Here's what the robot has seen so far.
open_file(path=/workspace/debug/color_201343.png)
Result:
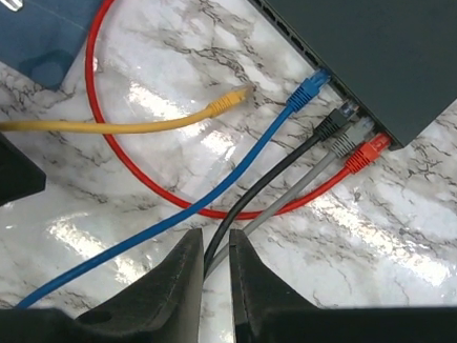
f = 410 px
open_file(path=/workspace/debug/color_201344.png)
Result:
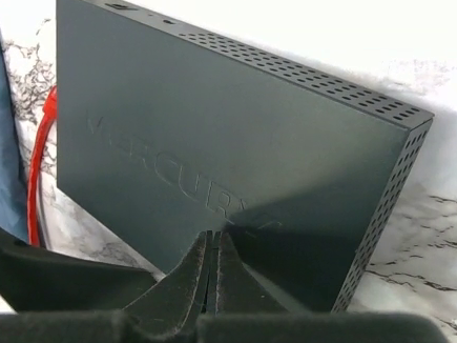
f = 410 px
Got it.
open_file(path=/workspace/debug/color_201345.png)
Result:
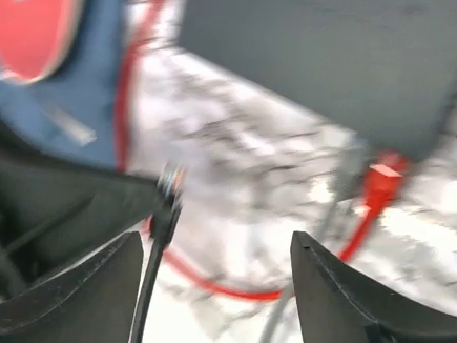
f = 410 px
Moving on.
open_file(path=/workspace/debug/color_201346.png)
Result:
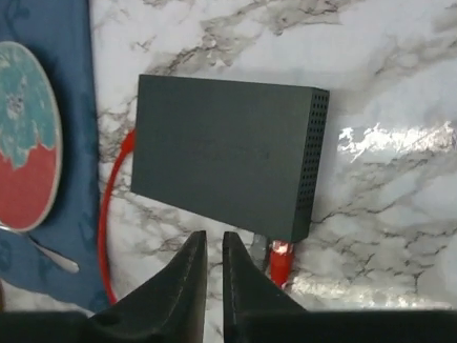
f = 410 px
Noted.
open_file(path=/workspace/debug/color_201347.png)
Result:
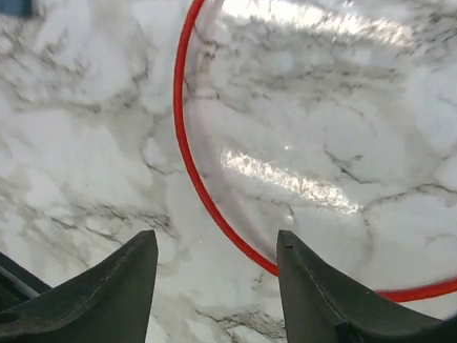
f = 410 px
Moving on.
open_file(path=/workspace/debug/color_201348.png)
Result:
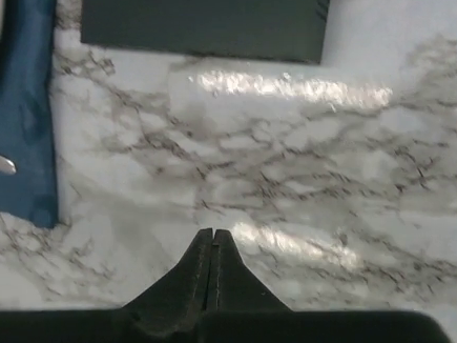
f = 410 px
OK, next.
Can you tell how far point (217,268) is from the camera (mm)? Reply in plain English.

The camera is separated from point (217,268) by 105 mm.

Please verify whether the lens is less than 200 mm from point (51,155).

no

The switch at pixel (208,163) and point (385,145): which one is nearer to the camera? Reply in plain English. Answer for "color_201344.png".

Between the switch at pixel (208,163) and point (385,145), the one closer to the camera is point (385,145).

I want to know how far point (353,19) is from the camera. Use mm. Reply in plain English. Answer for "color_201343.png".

From the lens, point (353,19) is about 279 mm away.

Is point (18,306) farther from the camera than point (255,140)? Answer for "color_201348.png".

yes

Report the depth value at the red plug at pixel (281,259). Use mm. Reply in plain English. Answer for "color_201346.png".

The estimated depth of the red plug at pixel (281,259) from the camera is 277 mm.

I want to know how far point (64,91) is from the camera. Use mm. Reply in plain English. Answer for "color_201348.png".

Along the camera's viewing axis, point (64,91) is 324 mm out.

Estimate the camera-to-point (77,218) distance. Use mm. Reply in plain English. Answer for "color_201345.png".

Relative to the camera, point (77,218) sits at a depth of 204 mm.

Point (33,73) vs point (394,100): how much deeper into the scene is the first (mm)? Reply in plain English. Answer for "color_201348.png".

The distance from the camera to point (33,73) exceeds that to point (394,100) by 99 mm.

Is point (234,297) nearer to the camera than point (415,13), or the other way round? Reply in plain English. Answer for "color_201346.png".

Of point (415,13) and point (234,297), the lower depth value goes to point (234,297).

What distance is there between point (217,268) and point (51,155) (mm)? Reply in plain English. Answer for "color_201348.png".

Taking depth into account, point (217,268) and point (51,155) are 267 mm apart.

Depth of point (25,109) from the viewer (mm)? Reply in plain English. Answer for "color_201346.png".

Relative to the camera, point (25,109) sits at a depth of 479 mm.

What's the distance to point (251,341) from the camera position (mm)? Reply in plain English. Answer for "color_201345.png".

Along the camera's viewing axis, point (251,341) is 279 mm out.

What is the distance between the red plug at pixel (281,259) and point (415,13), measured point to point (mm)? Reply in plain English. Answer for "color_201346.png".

The segment joining the red plug at pixel (281,259) and point (415,13) has a length of 170 mm.

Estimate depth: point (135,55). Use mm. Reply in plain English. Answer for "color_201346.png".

The camera is separated from point (135,55) by 379 mm.

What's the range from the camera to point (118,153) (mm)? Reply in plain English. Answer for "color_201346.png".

From the lens, point (118,153) is about 401 mm away.

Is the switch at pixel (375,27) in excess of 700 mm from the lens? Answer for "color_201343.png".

no

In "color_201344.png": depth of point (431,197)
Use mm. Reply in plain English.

Point (431,197) is at a depth of 126 mm.

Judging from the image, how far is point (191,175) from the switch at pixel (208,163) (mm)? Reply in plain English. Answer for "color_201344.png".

From point (191,175) to the switch at pixel (208,163) it is 10 mm.

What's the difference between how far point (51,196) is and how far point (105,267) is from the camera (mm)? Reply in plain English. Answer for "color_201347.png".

Seen from the camera, point (51,196) lies further off than point (105,267) by about 232 mm.

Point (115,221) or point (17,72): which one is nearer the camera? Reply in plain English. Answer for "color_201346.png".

Of point (115,221) and point (17,72), the camera is closer to point (115,221).

